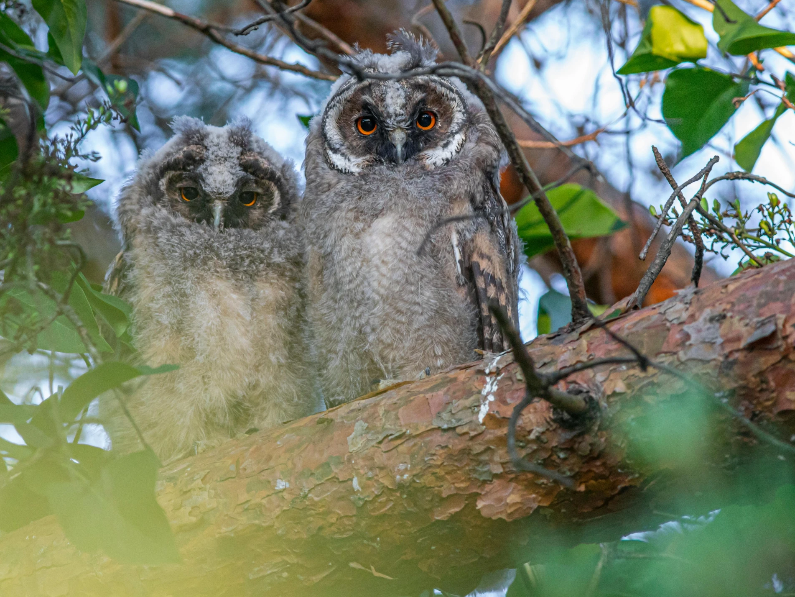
What would you say the width of the green leaf at (116, 513) is (cm)?
5.4 cm
In this picture, how far from the camera is the sunlit leaf at (101, 385) (cm)?
58.9 cm
dist the green leaf at (116, 513) to the sunlit leaf at (101, 385) (cm)?
6.6 cm
